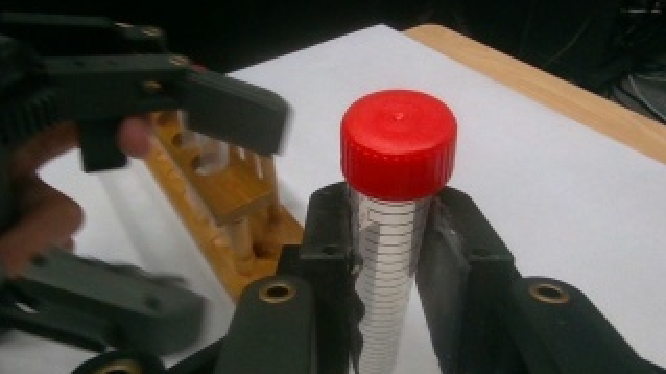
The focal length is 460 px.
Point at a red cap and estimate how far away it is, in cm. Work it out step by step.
Position in the image: (397, 143)
Edges: (341, 146), (456, 146)
Apparent size = 456 - 341 = 115 px
True size ≈ 1.7 cm
Depth = focal length · true size / apparent size = 460 · 1.7 / 115 = 6.8 cm
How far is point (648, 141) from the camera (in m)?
0.448
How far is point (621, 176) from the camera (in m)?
0.380
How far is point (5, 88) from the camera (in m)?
0.138
